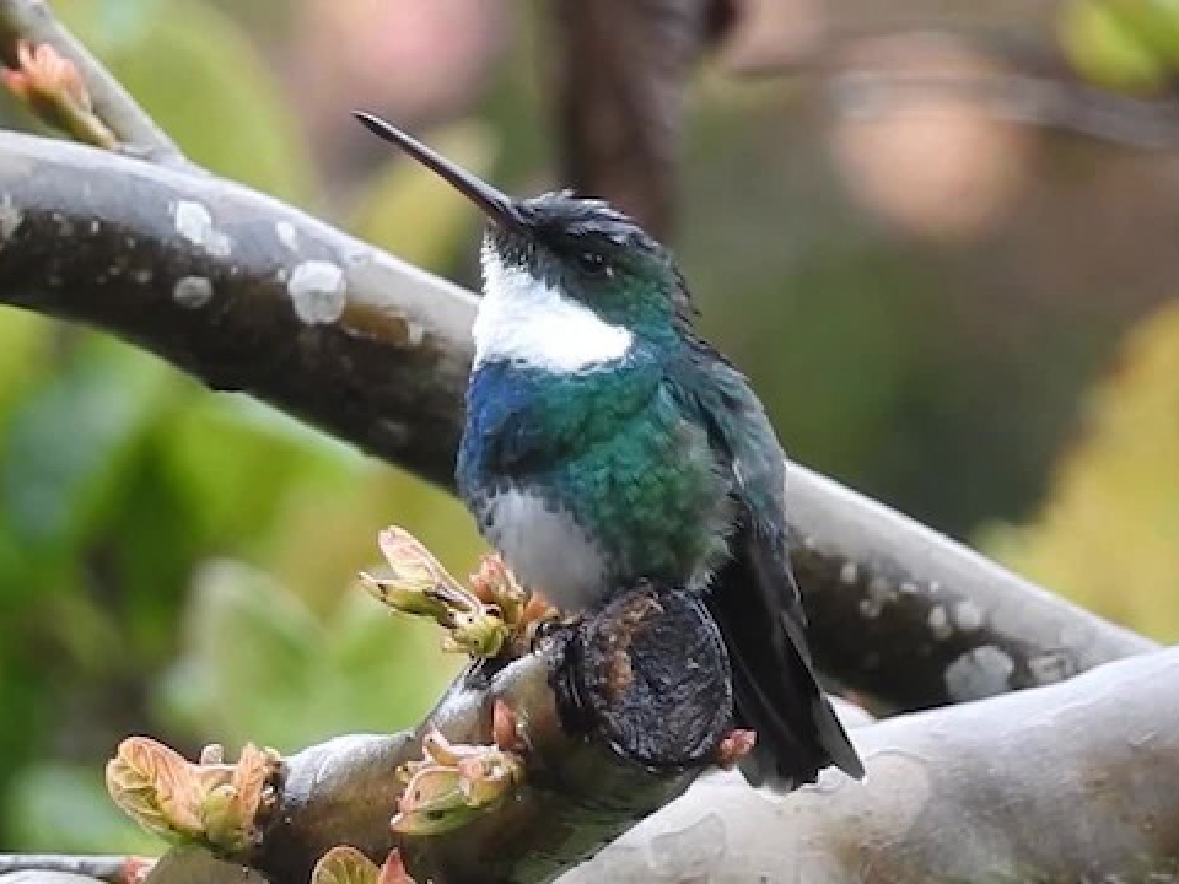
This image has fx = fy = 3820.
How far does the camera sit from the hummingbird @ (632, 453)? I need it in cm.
44.1cm.
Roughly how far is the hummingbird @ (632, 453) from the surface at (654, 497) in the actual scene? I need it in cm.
Close to 0.9cm.
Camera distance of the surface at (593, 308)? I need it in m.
0.464m, roughly.
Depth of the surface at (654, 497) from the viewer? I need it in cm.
Maybe 43.4cm.
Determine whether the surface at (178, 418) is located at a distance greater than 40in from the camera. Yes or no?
No.
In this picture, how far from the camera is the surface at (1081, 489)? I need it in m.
The surface at (1081, 489) sits about 0.664m away.
